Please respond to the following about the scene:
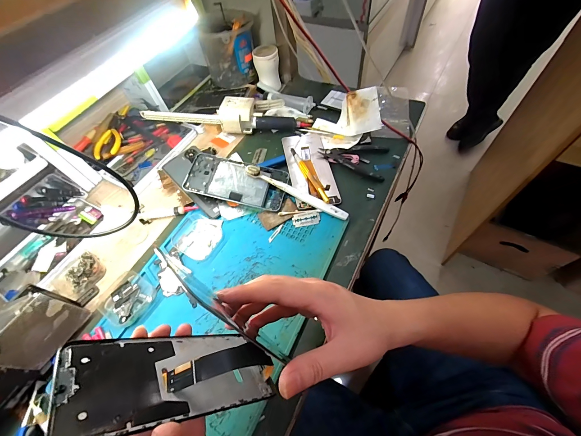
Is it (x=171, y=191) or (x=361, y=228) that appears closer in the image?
(x=361, y=228)

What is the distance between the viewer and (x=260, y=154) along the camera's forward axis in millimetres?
500

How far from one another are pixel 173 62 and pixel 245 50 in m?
0.233

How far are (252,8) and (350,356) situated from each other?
0.664 meters

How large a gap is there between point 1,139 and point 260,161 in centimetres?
37.4

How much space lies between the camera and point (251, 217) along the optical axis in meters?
0.425

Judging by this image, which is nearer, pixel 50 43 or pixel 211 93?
pixel 50 43

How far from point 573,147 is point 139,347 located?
848 mm

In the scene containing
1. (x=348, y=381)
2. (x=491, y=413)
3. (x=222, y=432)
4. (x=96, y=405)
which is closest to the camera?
(x=96, y=405)

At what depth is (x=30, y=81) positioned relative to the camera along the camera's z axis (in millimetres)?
223

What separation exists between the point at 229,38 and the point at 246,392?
0.586 meters

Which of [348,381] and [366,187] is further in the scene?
[348,381]

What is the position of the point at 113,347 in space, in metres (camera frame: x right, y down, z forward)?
(-0.139, 0.101, 0.204)

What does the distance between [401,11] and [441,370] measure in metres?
2.086

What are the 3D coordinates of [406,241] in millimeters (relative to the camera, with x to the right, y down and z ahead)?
(511, 105, 1157)

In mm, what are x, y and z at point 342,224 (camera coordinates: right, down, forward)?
(78, 9, 397)

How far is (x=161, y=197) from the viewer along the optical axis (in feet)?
1.546

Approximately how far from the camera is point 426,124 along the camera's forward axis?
1.618 m

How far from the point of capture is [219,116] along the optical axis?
504 mm

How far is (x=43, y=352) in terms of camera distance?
32.2cm

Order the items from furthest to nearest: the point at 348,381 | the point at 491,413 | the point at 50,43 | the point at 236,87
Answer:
the point at 348,381
the point at 236,87
the point at 491,413
the point at 50,43

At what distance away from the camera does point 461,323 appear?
10.84 inches

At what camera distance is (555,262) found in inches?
35.38
